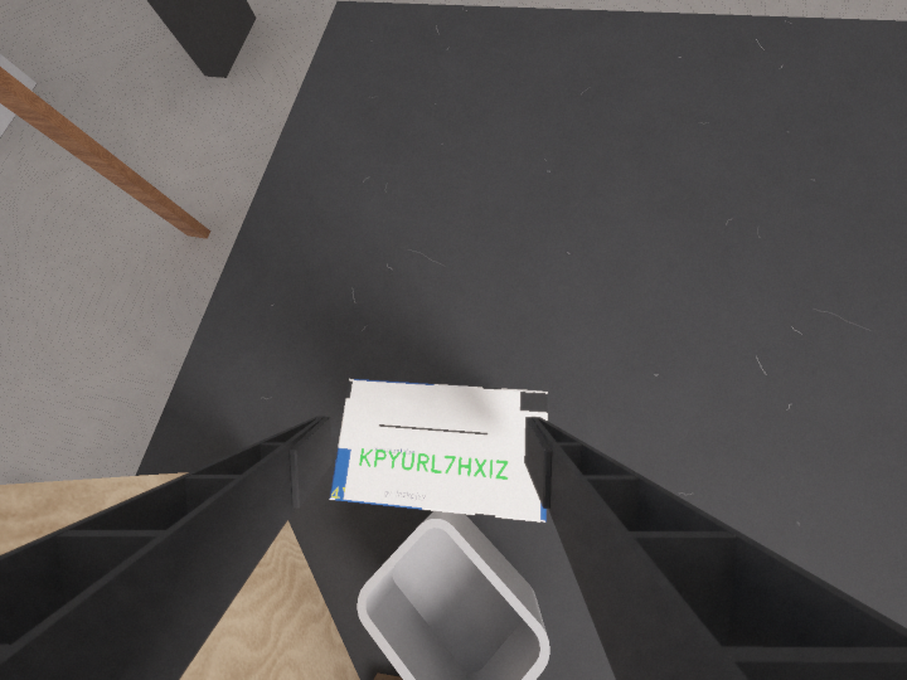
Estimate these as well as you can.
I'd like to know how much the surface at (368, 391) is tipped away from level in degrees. 0
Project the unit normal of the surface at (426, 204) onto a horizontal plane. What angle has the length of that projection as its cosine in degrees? 90
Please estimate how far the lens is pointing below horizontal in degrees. 72
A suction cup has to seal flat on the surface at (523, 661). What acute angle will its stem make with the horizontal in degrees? 0
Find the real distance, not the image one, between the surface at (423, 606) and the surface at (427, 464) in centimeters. 18
